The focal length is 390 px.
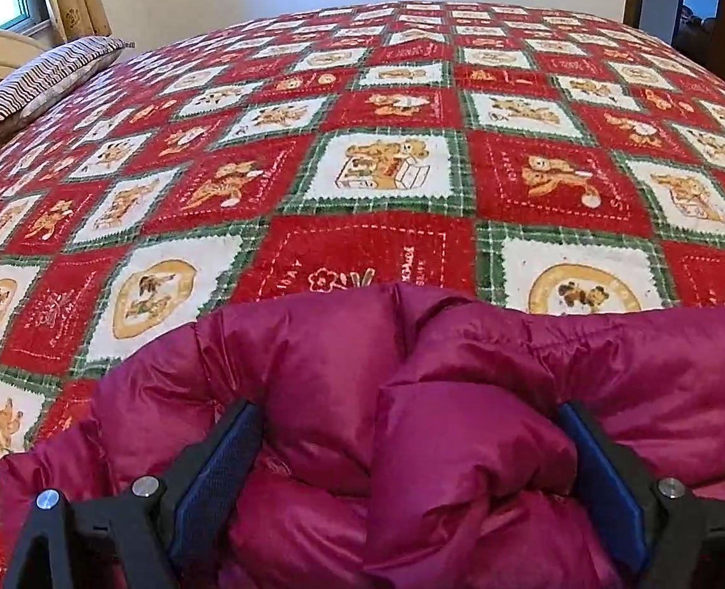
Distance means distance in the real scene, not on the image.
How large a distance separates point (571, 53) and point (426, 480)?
54.5 centimetres

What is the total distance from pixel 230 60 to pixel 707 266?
611 mm

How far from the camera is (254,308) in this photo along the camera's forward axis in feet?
0.373

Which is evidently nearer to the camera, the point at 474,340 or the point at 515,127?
the point at 474,340

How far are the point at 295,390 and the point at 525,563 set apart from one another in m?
0.069

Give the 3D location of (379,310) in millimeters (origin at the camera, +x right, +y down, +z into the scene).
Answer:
(5, 4, 106)

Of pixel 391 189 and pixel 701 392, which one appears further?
pixel 391 189

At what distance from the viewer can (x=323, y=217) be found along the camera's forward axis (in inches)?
7.20

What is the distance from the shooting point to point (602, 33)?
50.1 centimetres

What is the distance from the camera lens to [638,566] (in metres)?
0.046

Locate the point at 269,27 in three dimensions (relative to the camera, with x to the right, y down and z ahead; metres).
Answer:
(-0.217, -0.572, 0.689)

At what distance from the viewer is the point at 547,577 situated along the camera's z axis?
5.9 cm

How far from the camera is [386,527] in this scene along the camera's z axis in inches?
2.77

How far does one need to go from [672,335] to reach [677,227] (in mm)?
112

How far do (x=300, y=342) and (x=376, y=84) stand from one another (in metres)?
0.291

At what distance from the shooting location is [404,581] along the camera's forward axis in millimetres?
62

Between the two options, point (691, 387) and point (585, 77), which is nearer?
point (691, 387)

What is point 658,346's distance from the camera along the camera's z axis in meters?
0.089

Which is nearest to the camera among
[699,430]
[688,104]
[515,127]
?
[699,430]

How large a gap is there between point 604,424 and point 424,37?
1.709 ft

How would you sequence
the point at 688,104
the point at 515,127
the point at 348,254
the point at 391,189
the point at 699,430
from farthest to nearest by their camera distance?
1. the point at 688,104
2. the point at 515,127
3. the point at 391,189
4. the point at 348,254
5. the point at 699,430

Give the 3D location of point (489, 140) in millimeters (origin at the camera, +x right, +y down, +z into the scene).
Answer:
(77, -96, 221)

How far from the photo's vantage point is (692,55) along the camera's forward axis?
2242mm
